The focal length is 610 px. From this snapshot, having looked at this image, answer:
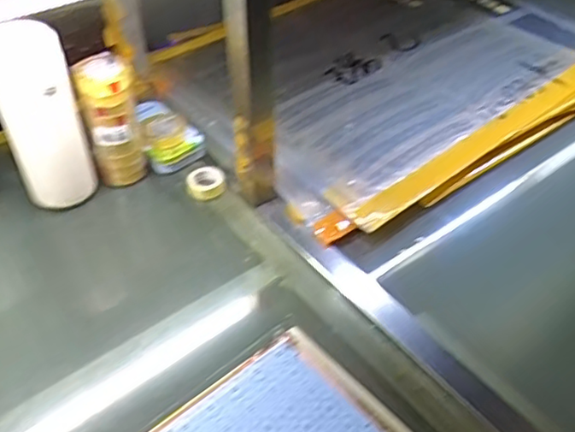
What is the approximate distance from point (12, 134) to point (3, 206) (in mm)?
95

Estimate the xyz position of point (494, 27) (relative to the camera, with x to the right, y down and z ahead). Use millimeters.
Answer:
(316, -287, 930)

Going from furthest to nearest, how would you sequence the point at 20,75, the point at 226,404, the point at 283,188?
the point at 283,188, the point at 20,75, the point at 226,404

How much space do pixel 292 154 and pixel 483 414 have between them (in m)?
0.34

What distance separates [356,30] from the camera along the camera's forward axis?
0.93 m

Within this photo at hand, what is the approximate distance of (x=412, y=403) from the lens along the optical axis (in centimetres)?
49.9

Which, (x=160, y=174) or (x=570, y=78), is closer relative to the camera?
(x=160, y=174)

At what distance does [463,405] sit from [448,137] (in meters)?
0.35

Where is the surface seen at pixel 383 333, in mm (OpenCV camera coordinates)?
(86, 105, 545)

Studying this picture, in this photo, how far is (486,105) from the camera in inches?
30.41

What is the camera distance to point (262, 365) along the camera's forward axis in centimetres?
50.7

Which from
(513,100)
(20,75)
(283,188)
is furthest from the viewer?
(513,100)

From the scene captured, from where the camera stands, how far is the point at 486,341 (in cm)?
76.5

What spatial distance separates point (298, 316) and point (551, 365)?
358 millimetres

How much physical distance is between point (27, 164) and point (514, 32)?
71.5 centimetres

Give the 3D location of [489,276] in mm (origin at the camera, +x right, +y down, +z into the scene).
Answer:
(238, 72, 712)

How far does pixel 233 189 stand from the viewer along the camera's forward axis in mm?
667

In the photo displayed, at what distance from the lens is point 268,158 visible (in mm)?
629

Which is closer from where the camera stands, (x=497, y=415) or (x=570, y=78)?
(x=497, y=415)

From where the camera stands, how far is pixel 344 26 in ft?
3.06

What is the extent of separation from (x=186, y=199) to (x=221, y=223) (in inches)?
2.15

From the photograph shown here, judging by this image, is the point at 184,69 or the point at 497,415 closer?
the point at 497,415

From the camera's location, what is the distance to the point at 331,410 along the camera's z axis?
1.592 ft
